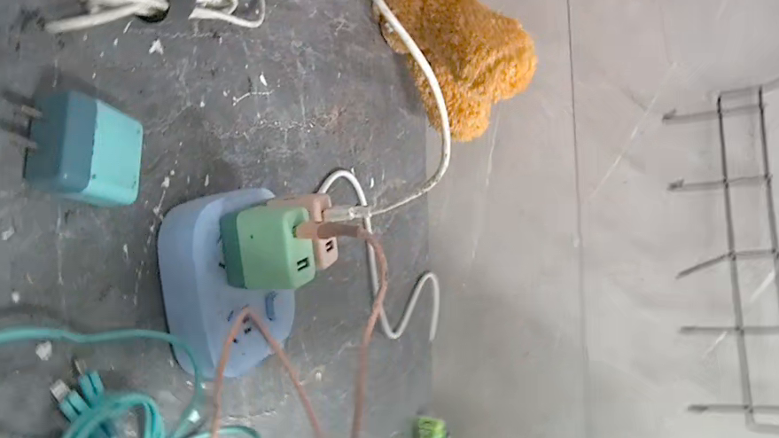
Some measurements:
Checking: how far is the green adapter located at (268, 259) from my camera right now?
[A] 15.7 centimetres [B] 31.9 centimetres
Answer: [B] 31.9 centimetres
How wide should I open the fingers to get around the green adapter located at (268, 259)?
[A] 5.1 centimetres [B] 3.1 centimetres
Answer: [A] 5.1 centimetres
